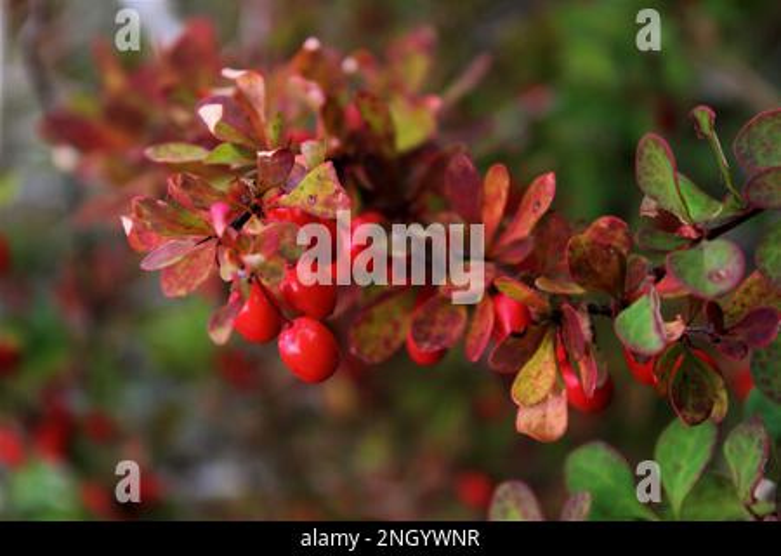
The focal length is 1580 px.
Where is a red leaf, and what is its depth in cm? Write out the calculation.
Location: (495, 198)
Edges: (488, 244), (498, 164)
Size in the image = √((498 − 488)² + (244 − 164)²) = 81 px
True size ≈ 1.1 cm
Distance = focal length × true size ÷ size in the image = 1580 × 1.1 ÷ 81 = 21.5 cm
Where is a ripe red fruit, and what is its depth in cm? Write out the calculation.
Location: (578, 388)
Edges: (556, 346), (603, 409)
Size in the image = √((603 − 556)² + (409 − 346)²) = 79 px
True size ≈ 1.0 cm
Distance = focal length × true size ÷ size in the image = 1580 × 1.0 ÷ 79 = 20.0 cm
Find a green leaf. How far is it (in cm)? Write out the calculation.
Location: (684, 457)
Edges: (675, 515), (695, 426)
Size in the image = √((695 − 675)² + (515 − 426)²) = 91 px
True size ≈ 1.3 cm
Distance = focal length × true size ÷ size in the image = 1580 × 1.3 ÷ 91 = 22.6 cm
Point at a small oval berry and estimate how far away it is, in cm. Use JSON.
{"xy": [309, 350], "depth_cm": 20.8}
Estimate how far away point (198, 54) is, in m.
0.273
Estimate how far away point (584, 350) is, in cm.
19.9
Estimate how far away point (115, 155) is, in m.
0.295
